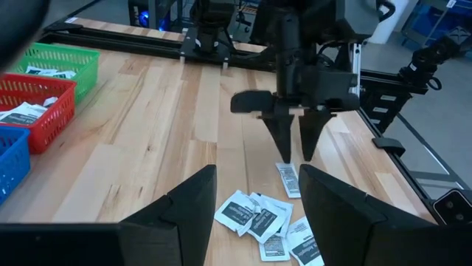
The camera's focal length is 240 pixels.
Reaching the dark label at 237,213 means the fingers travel 0.011 m to the left, 0.136 m down and 0.149 m forward.
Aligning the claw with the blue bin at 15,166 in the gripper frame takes 0.256 m to the left and 0.066 m down.
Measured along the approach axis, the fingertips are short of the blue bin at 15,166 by 0.137 m.
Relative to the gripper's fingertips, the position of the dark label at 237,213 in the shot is lower.
